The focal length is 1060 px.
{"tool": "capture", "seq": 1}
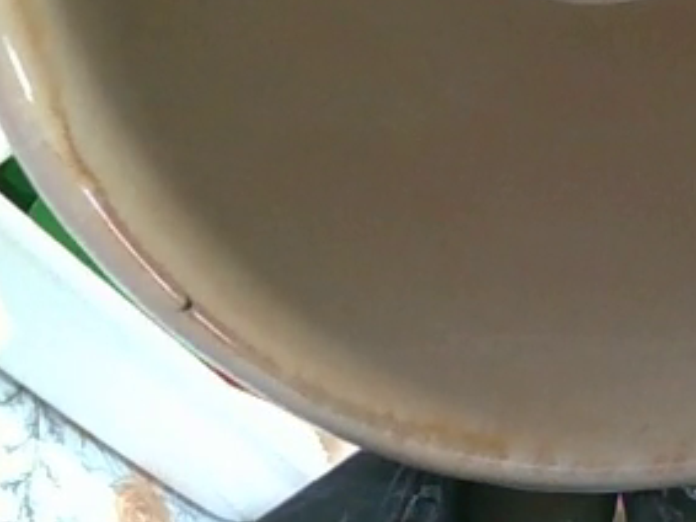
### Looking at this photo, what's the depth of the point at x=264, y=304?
100 mm

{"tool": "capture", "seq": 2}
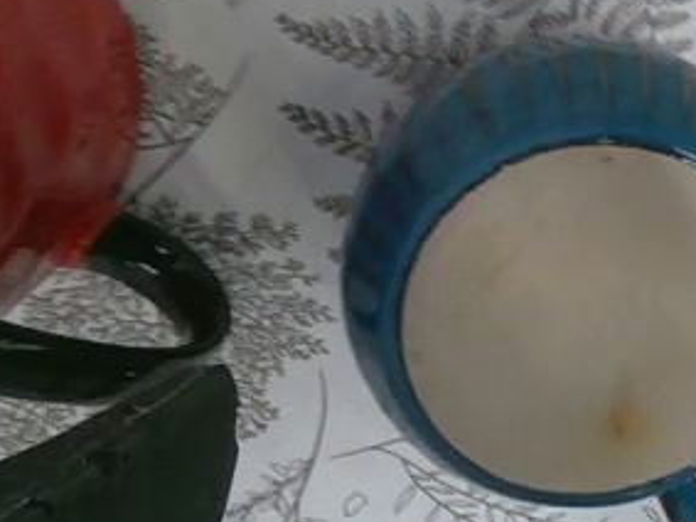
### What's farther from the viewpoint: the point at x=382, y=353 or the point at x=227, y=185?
The point at x=227, y=185

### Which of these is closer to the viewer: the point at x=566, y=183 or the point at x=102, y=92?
The point at x=566, y=183

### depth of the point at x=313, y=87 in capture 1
114 mm

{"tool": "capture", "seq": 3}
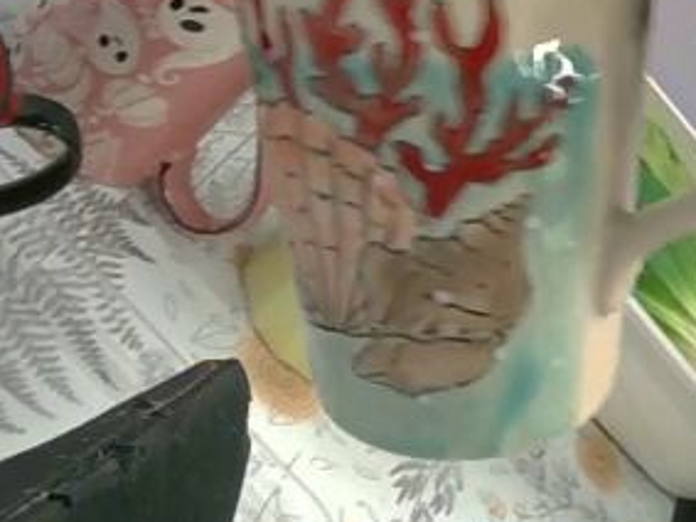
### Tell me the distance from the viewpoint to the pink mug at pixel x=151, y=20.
410 mm

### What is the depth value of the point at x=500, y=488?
530 mm

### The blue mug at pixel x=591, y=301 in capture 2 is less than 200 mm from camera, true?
Yes

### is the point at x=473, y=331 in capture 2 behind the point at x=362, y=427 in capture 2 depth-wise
No

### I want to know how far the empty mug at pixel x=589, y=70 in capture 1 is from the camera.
121 mm

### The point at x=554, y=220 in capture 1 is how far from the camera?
112 mm

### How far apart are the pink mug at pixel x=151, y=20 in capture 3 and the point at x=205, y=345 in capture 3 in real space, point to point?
134 mm

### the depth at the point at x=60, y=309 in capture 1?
480 mm

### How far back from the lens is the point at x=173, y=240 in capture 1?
98 mm

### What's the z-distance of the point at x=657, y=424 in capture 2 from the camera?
172 mm

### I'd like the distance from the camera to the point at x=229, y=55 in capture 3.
419 mm

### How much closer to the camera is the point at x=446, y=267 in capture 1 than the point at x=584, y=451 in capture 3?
491 mm

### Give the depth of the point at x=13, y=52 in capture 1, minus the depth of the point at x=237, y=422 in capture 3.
-63 mm

